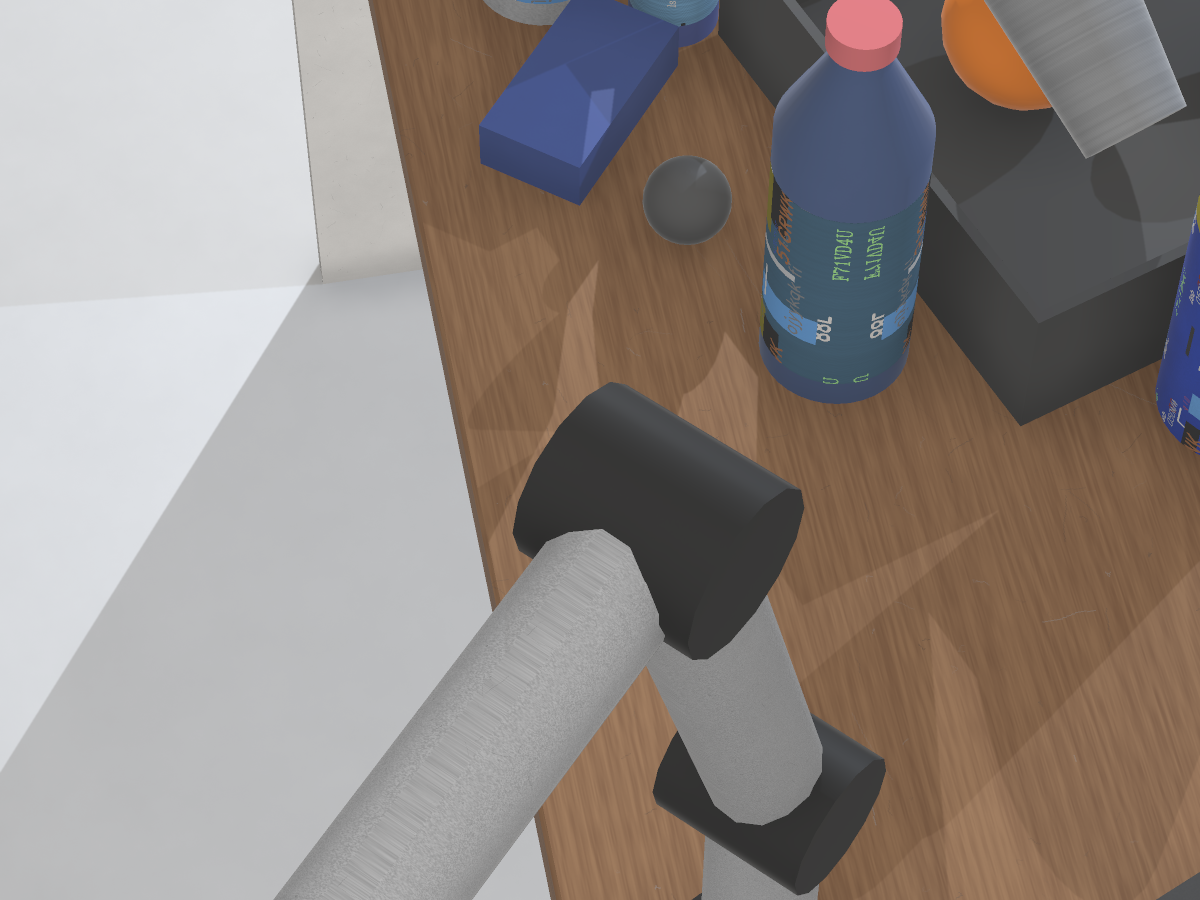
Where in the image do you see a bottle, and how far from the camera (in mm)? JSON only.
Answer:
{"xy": [846, 213], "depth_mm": 1418}

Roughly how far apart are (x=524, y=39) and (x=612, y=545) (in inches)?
28.68

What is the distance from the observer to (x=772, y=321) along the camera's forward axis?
150.6cm

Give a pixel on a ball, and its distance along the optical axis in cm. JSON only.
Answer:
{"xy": [687, 200], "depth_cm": 154.6}

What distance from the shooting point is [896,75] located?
139.0 cm

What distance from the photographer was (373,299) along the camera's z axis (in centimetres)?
257.4

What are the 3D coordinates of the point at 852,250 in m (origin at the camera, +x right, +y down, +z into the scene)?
(0.104, -0.082, 1.437)

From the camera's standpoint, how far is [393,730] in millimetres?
2366

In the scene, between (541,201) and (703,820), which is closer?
(703,820)

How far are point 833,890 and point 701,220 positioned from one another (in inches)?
12.74

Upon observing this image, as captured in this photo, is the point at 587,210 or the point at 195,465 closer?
the point at 587,210

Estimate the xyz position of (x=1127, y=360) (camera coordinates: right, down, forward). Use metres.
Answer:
(0.231, -0.039, 1.526)

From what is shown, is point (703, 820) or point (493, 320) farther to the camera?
point (493, 320)

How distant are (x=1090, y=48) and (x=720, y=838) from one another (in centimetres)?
45.2

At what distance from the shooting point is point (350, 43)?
2372 mm

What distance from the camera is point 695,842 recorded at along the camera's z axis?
1.404m

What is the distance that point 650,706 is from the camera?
1.440 meters

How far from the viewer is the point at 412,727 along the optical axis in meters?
0.945

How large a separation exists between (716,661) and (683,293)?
1.791ft
